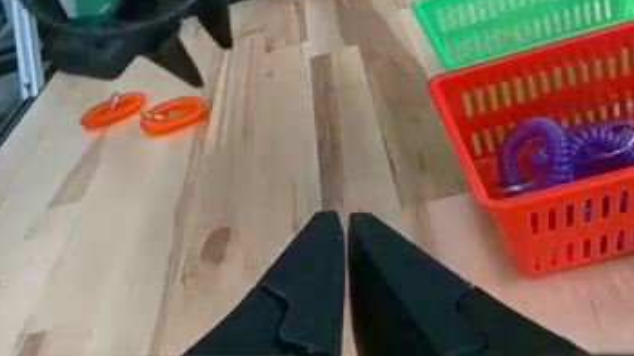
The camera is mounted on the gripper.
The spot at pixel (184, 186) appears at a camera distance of 41.7 centimeters.
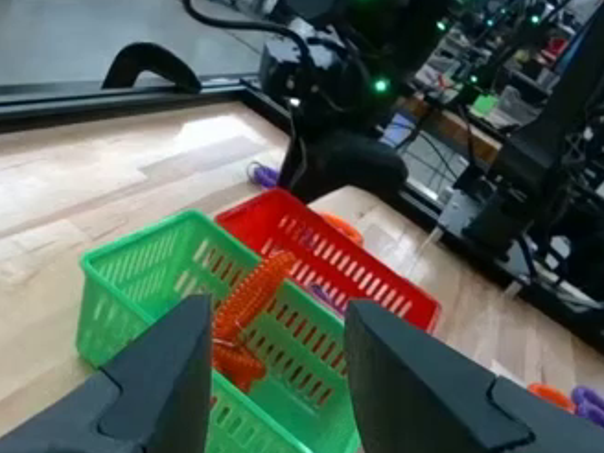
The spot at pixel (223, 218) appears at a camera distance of 37.8 centimeters.
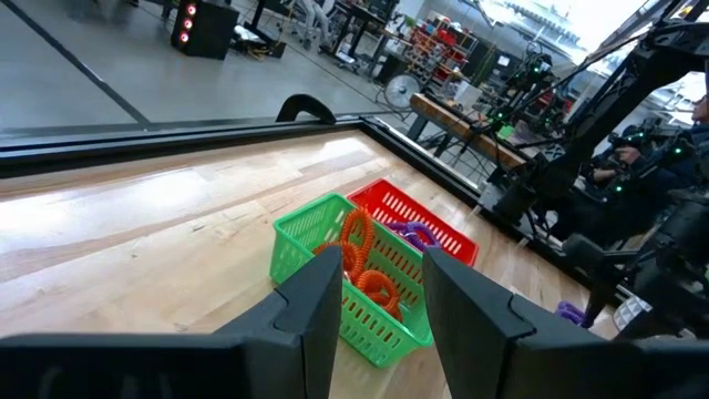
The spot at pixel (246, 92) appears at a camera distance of 290.8 centimeters.
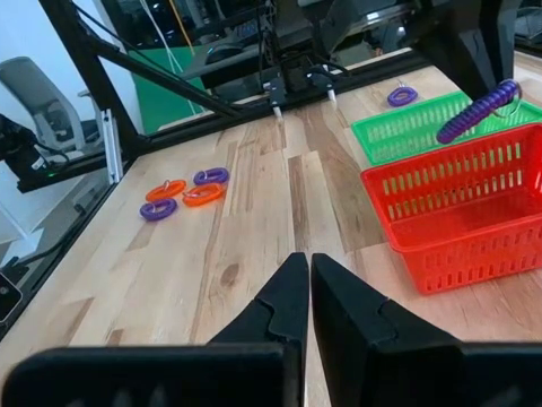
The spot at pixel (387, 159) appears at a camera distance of 40.8 centimeters.
